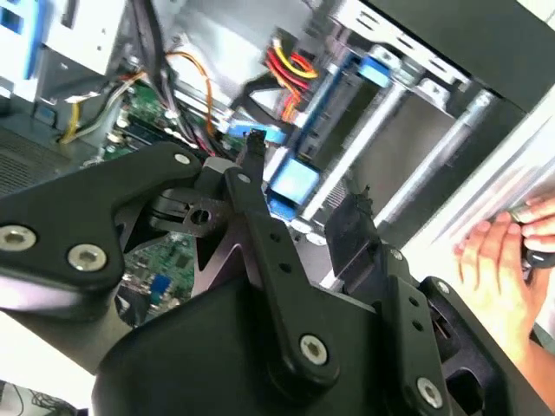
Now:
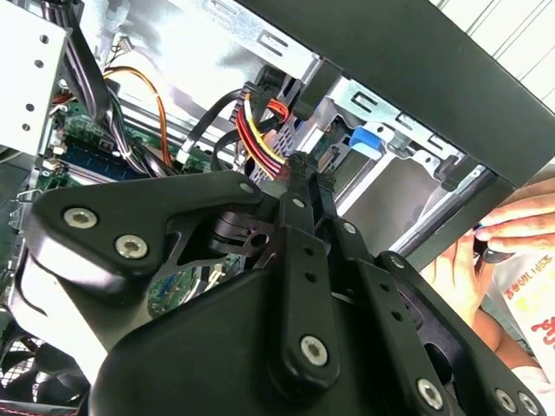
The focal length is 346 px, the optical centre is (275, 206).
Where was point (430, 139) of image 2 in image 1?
[432, 59]
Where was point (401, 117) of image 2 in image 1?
[400, 35]
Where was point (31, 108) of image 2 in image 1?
[104, 33]
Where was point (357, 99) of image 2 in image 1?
[360, 18]
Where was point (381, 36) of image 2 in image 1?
out of view
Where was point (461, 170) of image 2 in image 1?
[468, 95]
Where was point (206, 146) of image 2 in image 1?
hidden
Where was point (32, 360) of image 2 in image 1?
hidden
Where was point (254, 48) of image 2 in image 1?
out of view
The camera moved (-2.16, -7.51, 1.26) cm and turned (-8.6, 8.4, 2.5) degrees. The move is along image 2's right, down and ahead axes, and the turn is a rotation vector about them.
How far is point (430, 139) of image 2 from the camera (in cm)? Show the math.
In image 1: (432, 59)
Lens distortion: small
Corrected for the turn = (432, 59) rotated by (8.6, -8.4, -2.5) degrees = (376, -3)
Parallax in y = -3 − 139 = -142 px
Pixels from centre = -3 − 206 = -209 px
Depth = (focal length × move down − pixels from centre × move ahead) ÷ parallax = (346 × (-7.51) − (-209) × 1.26) ÷ (-142) = (-2598.46 − (-263.34)) ÷ (-142) = -2335.12 ÷ (-142) = 16.4 cm
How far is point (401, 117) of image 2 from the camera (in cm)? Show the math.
In image 1: (400, 35)
Lens distortion: small
Corrected for the turn = (400, 35) rotated by (8.6, -8.4, -2.5) degrees = (345, -31)
Parallax in y = -31 − 117 = -148 px
Pixels from centre = -31 − 206 = -237 px
Depth = (focal length × move down − pixels from centre × move ahead) ÷ parallax = (346 × (-7.51) − (-237) × 1.26) ÷ (-148) = (-2598.46 − (-298.62)) ÷ (-148) = -2299.84 ÷ (-148) = 15.5 cm
